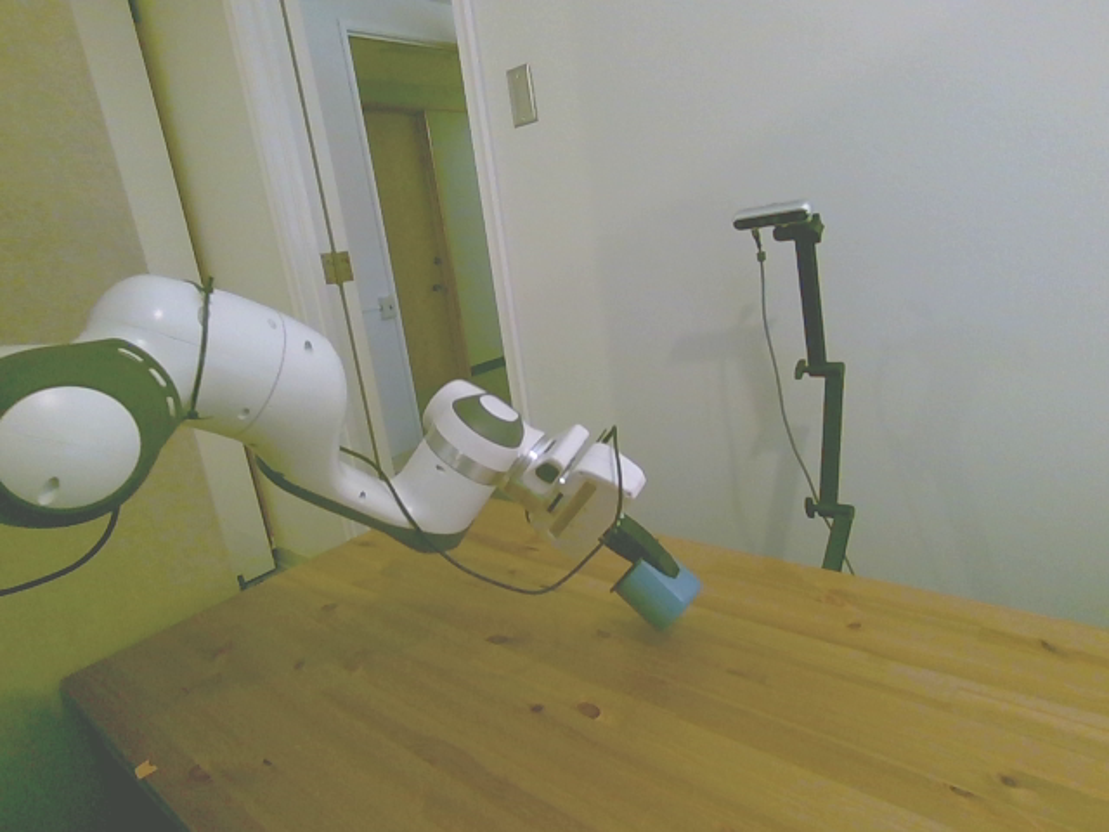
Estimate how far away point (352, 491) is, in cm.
65.8
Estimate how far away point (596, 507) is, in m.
0.78
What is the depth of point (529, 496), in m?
0.79
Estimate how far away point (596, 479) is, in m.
0.74
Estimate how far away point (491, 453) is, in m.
0.70
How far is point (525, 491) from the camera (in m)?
0.79
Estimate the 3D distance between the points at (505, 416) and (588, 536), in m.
0.20
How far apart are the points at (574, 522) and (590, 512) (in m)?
0.04
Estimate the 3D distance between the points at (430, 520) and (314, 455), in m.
0.16
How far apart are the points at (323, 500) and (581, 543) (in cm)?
32.6
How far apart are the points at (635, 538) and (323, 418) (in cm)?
38.8
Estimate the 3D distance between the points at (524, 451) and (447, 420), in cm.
11.3
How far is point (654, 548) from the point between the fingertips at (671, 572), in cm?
3.8
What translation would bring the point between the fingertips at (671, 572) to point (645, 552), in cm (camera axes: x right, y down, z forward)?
-3.3, -2.8, -1.6
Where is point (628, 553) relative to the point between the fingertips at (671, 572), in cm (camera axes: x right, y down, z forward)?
-5.1, -2.2, 0.4
